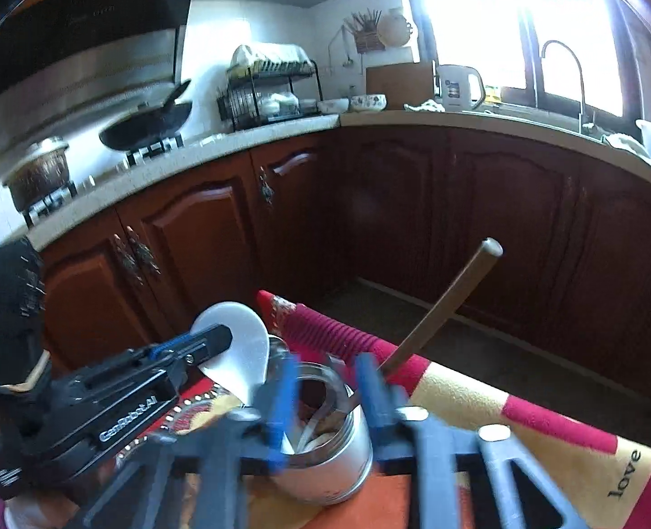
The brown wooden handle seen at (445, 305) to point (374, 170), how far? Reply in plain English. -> Point (374, 170) lies at a distance from the brown wooden handle seen at (445, 305) of about 0.95 m.
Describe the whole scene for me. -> This is a kitchen with dark reddish-brown wooden cabinets under a curved, pale countertop, seen through a wide-angle lens. In front, a black and blue gripper is near a metal container holding utensils on a colourful patterned cloth. Cookware, a dish rack and a kettle are along the counter, with a bright window at the upper right.
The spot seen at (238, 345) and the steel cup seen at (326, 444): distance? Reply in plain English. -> The steel cup seen at (326, 444) lies at a distance from the spot seen at (238, 345) of about 0.09 m.
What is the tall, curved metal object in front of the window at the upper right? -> It is a kitchen faucet.
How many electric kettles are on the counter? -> One kettle
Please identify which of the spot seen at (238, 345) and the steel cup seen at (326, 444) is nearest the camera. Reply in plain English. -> In the depth comparison of the spot seen at (238, 345) and the steel cup seen at (326, 444), the closer one is the steel cup.
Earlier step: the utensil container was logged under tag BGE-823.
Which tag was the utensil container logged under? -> BGE-823
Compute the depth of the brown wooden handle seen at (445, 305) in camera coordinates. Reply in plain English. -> From the viewpoint of this photo, the brown wooden handle seen at (445, 305) is 0.08 m away.
